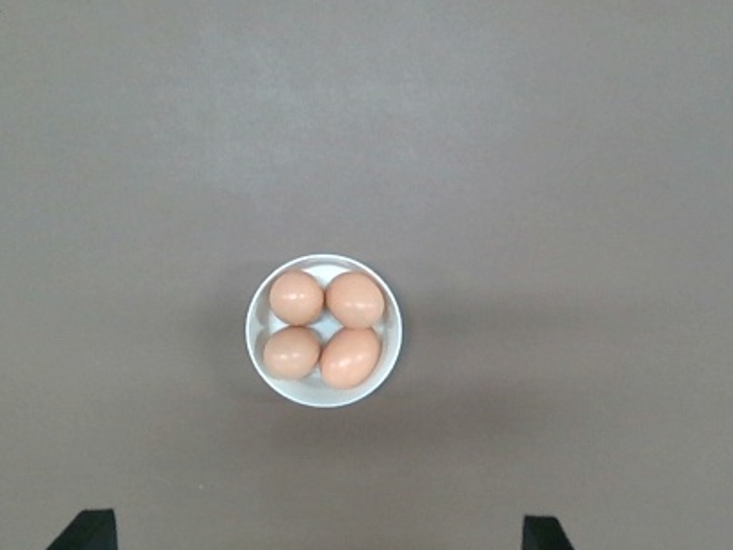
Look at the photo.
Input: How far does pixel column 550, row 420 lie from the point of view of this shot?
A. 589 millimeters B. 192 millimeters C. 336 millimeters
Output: A.
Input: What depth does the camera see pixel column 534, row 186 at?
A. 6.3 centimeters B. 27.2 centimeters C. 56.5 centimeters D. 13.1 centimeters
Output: C.
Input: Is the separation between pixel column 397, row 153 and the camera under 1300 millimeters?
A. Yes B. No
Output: A.
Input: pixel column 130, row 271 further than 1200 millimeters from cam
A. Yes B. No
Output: B.
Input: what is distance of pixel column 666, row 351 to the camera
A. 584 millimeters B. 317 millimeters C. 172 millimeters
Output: A.
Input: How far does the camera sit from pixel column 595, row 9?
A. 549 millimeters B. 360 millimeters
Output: A.
